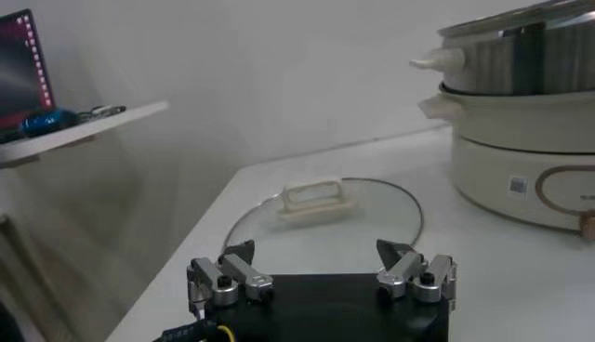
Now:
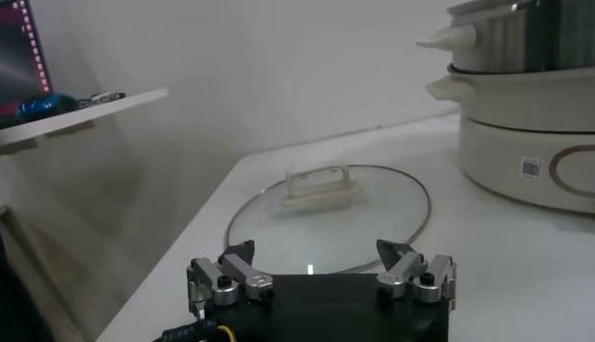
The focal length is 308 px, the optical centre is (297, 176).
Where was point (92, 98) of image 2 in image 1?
[93, 112]
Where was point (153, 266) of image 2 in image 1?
[152, 275]
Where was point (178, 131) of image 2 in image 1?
[177, 142]
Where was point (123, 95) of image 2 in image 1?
[123, 108]
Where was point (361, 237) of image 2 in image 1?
[355, 252]
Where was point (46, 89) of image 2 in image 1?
[48, 103]
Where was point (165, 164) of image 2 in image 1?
[164, 174]
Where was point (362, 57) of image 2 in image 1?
[358, 71]
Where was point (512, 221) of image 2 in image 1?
[502, 237]
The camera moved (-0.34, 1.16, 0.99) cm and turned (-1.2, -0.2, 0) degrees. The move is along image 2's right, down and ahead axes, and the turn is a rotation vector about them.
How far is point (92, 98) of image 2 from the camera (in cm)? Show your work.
Match in image 1: (93, 112)
Lens distortion: small
With the camera's turn undone = (93, 112) rotated by (1.2, 0.2, 0) degrees = (94, 105)
Disparity in y = 105 - 98 = 7 px, too small to triangulate
Depth by eye ≈ 60.3 cm
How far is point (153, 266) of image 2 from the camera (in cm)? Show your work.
Match in image 1: (152, 275)
Lens distortion: small
With the camera's turn undone = (152, 275) rotated by (1.2, 0.2, 0) degrees = (154, 268)
Disparity in y = 268 - 266 = 2 px, too small to triangulate
Depth by eye ≈ 99.7 cm
